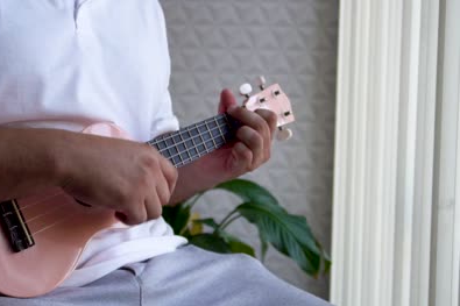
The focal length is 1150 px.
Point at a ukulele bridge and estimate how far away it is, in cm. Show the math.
Pixel: (13, 225)
Edge pixels: (2, 201), (25, 249)
Apparent size = sqrt((25 - 2)**2 + (249 - 201)**2) = 53 px
Physical size ~ 7.0 cm
Distance from the camera = focal length * physical size / apparent size = 1150 * 7.0 / 53 = 151.9 cm
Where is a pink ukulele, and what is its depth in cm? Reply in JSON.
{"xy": [61, 220], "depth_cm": 158.1}
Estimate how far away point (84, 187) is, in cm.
149.2
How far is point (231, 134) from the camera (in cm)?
179.6
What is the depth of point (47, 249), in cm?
155.5
